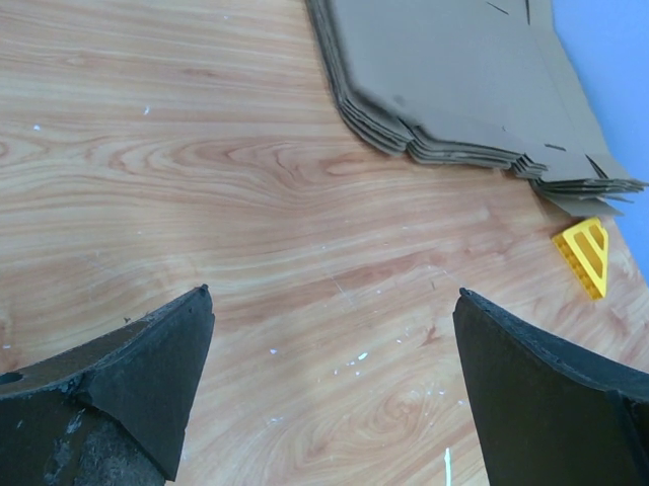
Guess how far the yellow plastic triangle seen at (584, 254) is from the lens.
Close to 21.3 in.
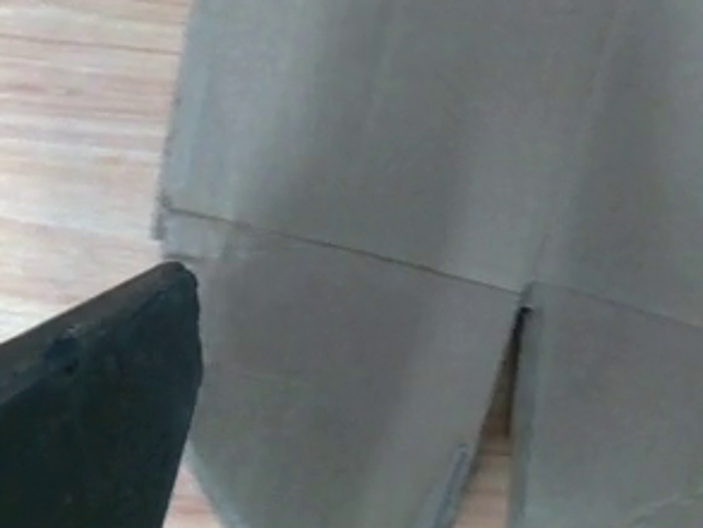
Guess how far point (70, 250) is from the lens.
Close to 7.6 in.
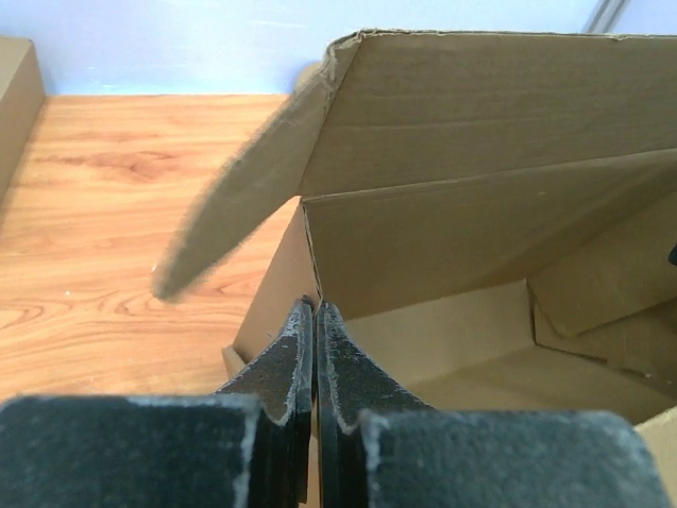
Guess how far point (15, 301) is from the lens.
Close to 12.4 in.
